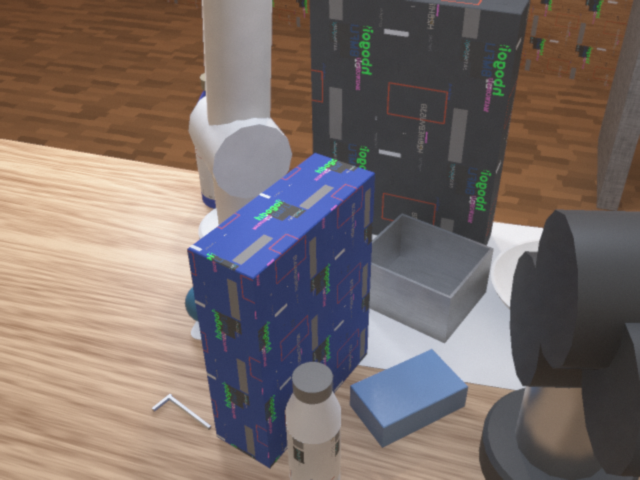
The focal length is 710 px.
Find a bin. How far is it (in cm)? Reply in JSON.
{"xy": [432, 268], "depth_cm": 81.1}
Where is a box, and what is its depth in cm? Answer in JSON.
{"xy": [407, 397], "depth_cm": 62.9}
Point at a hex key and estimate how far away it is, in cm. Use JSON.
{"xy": [182, 408], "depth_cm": 65.6}
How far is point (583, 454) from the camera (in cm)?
53.6
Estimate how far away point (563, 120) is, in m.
2.75
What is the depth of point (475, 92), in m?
0.71
